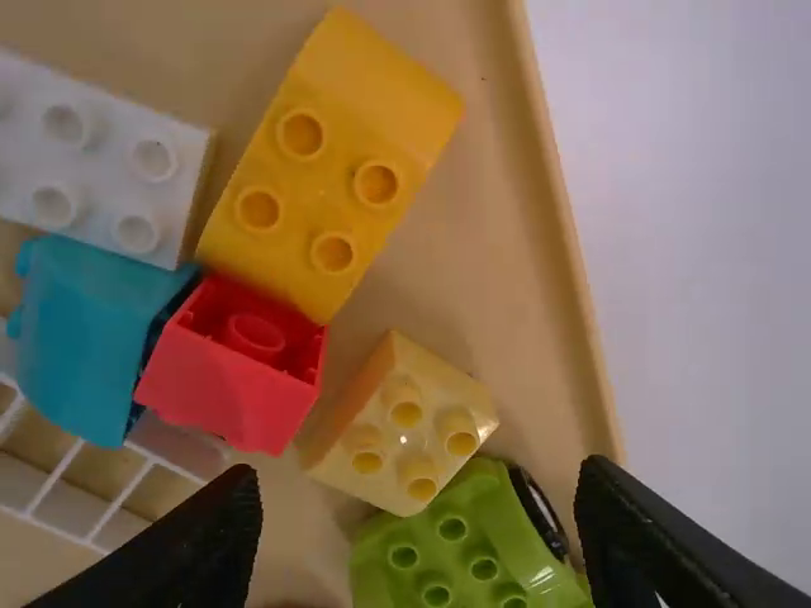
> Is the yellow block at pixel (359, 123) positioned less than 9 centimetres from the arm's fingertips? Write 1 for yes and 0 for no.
1
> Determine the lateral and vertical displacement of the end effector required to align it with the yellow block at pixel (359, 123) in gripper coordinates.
left 1.1 centimetres, up 6.3 centimetres
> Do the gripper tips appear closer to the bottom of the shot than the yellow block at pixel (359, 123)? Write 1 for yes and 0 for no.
1
